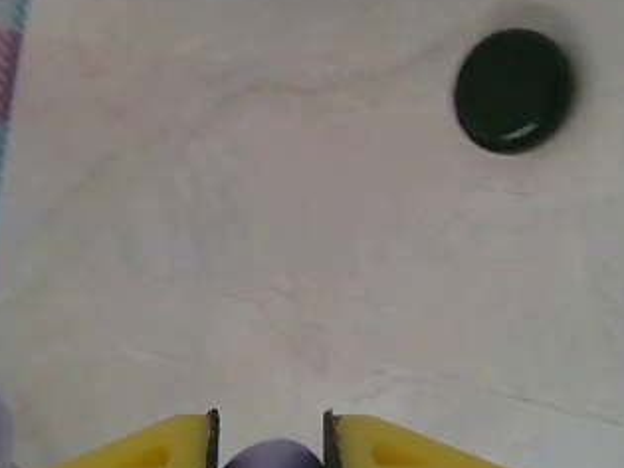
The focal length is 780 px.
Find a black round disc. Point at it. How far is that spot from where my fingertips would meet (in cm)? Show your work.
Where the fingertips would meet: at (272, 457), depth ≈ 9.3 cm
Black round disc: at (514, 86), depth ≈ 29.9 cm
Ahead = object depth − fingertip depth = 29.9 − 9.3 = 20.6 cm
Right of the fingertips ≈ 9.6 cm
Down from the fingertips ≈ -6.5 cm
Total distance = √(ahead² + right² + down²) = √(20.6² + 9.6² + (-6.5)²) = 23.6 cm
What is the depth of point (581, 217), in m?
0.29
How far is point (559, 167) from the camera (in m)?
0.30
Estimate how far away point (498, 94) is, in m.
0.30
